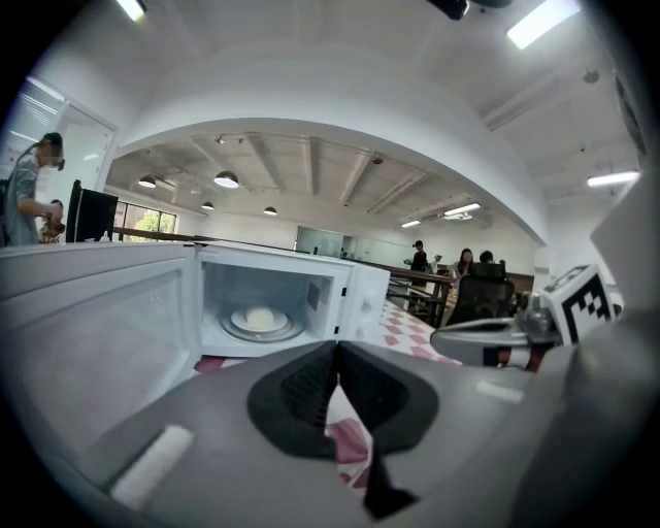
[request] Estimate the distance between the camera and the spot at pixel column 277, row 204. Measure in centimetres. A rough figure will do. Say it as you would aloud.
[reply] five hundred thirteen centimetres
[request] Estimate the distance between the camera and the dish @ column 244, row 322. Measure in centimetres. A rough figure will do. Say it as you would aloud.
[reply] thirty-seven centimetres
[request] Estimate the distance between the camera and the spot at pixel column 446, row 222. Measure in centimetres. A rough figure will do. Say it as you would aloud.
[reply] four hundred eighty-eight centimetres
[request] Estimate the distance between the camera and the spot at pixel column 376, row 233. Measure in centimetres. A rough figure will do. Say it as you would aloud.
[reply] five hundred fifty-four centimetres
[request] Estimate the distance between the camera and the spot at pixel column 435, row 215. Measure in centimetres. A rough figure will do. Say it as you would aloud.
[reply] four hundred fifty-five centimetres
